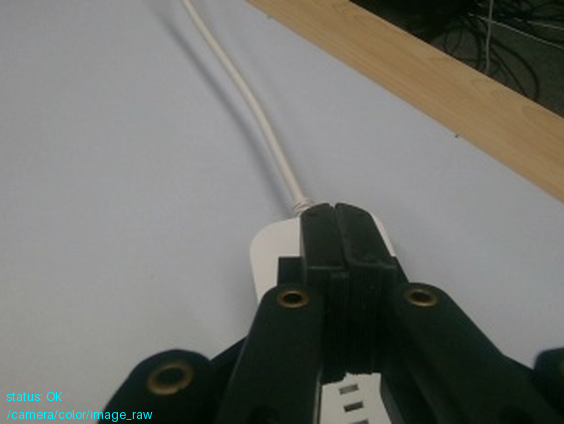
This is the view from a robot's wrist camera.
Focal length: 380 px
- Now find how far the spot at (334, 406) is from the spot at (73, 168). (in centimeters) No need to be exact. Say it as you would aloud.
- Twenty-two centimetres
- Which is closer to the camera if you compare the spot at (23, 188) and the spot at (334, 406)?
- The spot at (334, 406)
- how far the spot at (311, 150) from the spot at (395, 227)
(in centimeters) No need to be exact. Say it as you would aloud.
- Eight centimetres
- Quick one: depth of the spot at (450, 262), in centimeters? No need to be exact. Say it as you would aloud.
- Twenty-one centimetres
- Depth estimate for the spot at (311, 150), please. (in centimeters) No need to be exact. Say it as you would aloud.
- Twenty-six centimetres
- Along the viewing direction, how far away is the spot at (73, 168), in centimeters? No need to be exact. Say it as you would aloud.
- Twenty-six centimetres
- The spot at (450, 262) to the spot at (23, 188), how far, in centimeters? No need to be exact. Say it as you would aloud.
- Twenty-seven centimetres
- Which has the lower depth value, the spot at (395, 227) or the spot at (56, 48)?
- The spot at (395, 227)
